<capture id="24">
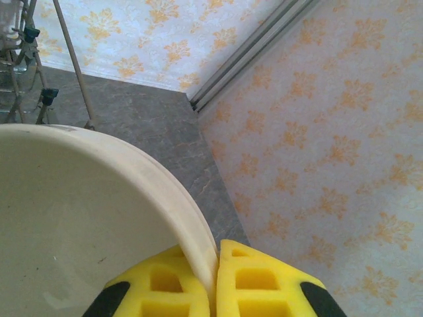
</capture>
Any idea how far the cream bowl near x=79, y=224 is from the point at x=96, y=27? 14.3in
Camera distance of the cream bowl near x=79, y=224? 4.5in
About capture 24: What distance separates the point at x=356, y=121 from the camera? 16.8in
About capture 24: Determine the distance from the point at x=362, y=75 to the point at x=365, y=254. 11.6in
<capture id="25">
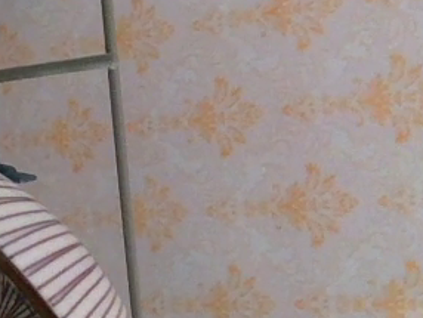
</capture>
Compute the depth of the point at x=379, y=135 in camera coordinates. 16.4in
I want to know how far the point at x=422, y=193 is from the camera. 16.0in
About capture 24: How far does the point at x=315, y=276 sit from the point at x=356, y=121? 11.5in
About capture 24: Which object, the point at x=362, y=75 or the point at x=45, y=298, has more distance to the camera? The point at x=362, y=75
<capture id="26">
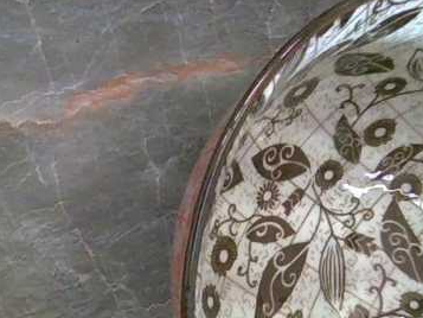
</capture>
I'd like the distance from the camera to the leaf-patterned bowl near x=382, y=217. 5.8in
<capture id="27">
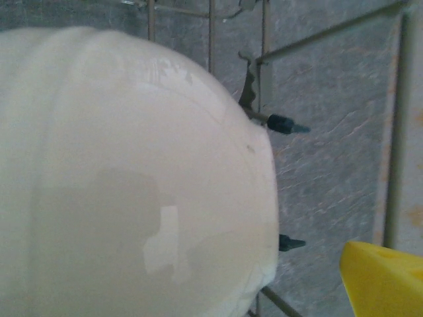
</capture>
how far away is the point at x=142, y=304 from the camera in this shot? 2.8in
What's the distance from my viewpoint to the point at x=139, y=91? 3.0in
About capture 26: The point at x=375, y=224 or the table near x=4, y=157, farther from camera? The point at x=375, y=224
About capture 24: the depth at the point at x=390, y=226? 15.7in
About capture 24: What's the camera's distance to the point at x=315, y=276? 19.0in
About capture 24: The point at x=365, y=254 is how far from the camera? 16.7in
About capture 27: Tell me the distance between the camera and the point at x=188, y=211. 3.0in
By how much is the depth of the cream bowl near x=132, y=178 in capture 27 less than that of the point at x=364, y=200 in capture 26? 2.9in
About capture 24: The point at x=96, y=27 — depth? 14.9in
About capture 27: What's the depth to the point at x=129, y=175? 2.8in
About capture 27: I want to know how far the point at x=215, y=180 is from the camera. 3.2in
